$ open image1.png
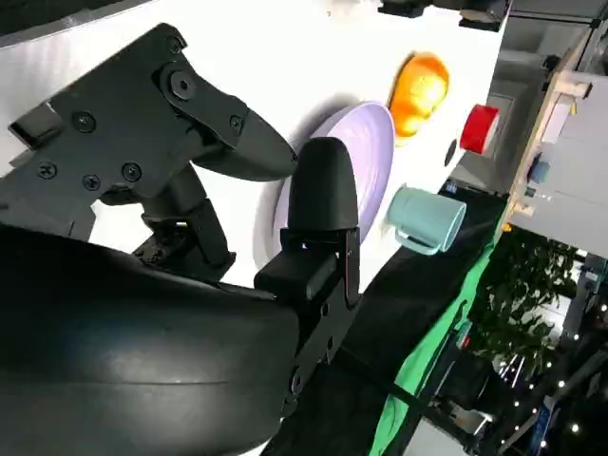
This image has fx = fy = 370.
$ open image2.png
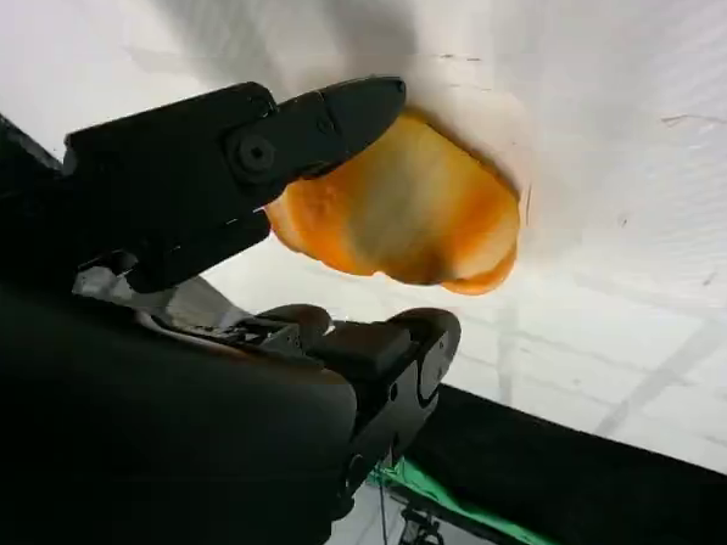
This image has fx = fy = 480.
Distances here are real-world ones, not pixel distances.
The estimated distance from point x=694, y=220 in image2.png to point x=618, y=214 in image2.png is 0.9 inches.
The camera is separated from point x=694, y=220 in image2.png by 6.1 inches.
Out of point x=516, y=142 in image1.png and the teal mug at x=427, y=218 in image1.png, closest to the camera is the teal mug at x=427, y=218 in image1.png.
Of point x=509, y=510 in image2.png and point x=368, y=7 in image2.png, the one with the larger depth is point x=509, y=510 in image2.png.
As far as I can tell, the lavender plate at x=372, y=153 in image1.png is 16.1 inches from the camera.
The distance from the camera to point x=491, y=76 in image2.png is 5.6 inches.
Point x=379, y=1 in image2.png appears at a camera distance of 5.4 inches.
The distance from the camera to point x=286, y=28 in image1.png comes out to 9.7 inches.
